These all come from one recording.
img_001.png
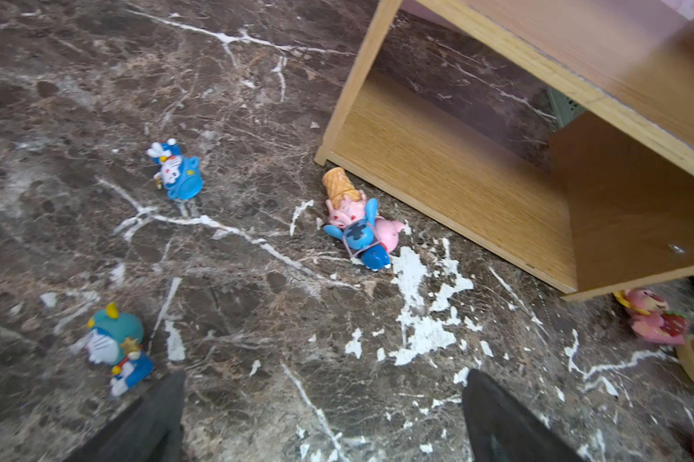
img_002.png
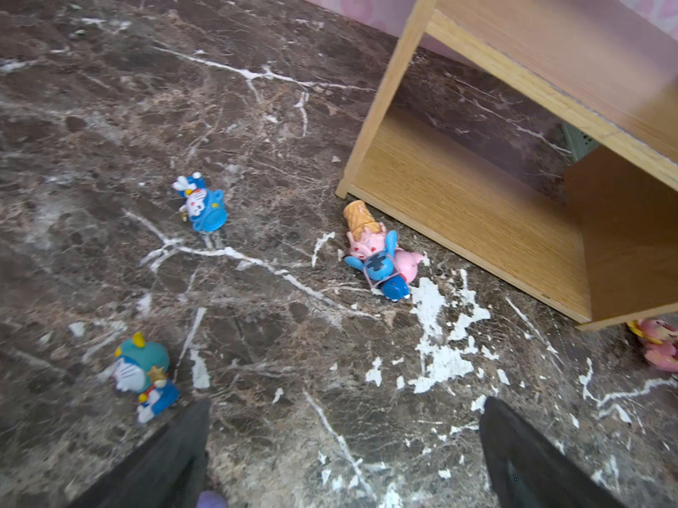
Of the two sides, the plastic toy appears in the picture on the left.
